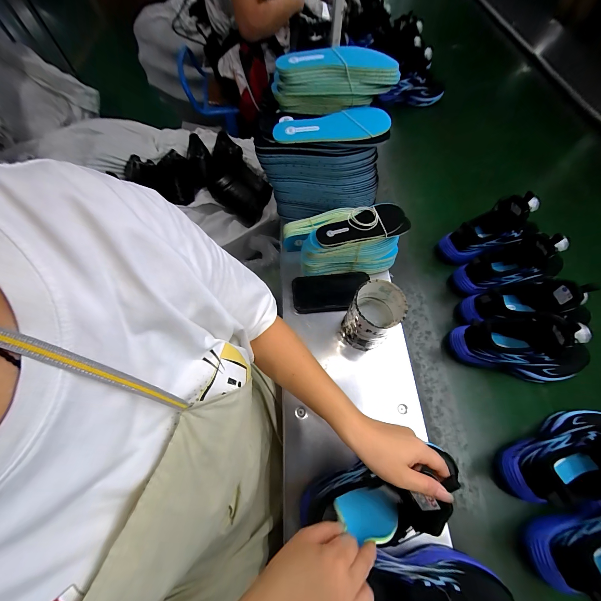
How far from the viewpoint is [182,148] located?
2.959ft

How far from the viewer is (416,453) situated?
276 mm

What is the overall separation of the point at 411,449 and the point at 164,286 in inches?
11.49

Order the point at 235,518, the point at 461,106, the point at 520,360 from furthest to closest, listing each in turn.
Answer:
1. the point at 461,106
2. the point at 520,360
3. the point at 235,518

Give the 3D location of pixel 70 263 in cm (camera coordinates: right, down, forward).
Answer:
(-13.4, -2.1, 14.8)

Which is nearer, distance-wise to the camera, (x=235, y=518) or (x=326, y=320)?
(x=235, y=518)

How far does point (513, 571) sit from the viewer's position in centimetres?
36.7

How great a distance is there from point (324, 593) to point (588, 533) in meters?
0.381

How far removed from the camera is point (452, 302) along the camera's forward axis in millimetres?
549

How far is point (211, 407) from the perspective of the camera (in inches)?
8.20

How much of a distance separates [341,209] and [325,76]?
221 millimetres

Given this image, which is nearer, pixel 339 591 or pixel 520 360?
pixel 339 591

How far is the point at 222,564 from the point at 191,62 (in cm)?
167.0

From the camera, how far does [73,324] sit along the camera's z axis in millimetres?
145

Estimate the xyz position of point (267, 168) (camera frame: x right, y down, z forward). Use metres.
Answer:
(-0.064, -0.261, 0.502)

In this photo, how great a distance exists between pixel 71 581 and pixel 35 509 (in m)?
0.052

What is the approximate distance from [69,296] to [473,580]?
1.653 ft

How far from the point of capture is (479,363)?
1.520 ft

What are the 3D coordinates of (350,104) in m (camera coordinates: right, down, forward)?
(0.090, -0.352, 0.458)

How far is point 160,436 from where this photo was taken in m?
0.188

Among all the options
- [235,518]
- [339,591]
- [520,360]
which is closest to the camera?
[339,591]

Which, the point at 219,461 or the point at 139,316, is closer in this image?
the point at 139,316

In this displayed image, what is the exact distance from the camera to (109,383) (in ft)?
0.525
